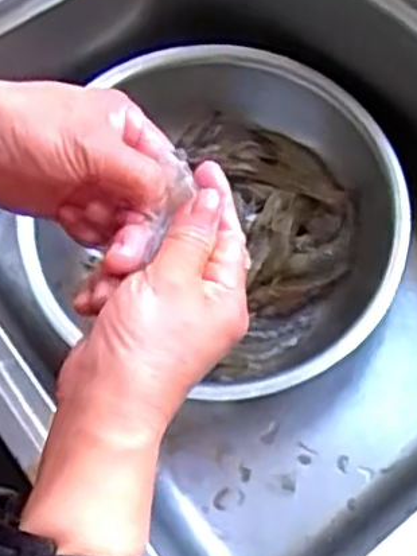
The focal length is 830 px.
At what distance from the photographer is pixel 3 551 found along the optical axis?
12.62 inches

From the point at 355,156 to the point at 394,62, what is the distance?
12.0 centimetres

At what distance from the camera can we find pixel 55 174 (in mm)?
393

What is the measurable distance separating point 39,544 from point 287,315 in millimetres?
439

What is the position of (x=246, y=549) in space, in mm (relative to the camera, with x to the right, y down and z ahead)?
(31, 210, 658)

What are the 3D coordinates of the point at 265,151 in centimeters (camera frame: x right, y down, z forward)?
(5.5, -12.2, 79.1)

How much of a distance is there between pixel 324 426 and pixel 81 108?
1.298 feet

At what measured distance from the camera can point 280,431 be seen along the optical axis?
0.704 meters

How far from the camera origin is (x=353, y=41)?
27.06 inches

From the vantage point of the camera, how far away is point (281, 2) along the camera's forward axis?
70.2 cm

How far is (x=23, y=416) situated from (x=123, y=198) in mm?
176

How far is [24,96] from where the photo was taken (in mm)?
401

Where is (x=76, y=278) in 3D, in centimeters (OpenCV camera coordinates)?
(-11.5, -0.1, 73.1)

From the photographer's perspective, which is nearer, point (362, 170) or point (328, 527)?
point (328, 527)

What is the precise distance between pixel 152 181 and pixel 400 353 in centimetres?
40.3

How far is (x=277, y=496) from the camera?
67.8cm

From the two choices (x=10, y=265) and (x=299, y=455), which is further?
(x=10, y=265)

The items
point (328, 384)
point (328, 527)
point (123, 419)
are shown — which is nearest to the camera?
point (123, 419)

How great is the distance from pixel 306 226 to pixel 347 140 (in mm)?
89

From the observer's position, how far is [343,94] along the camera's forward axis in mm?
732

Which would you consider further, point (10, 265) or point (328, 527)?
point (10, 265)

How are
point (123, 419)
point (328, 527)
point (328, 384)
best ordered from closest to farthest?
point (123, 419) → point (328, 527) → point (328, 384)

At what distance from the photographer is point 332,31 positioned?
0.695 m
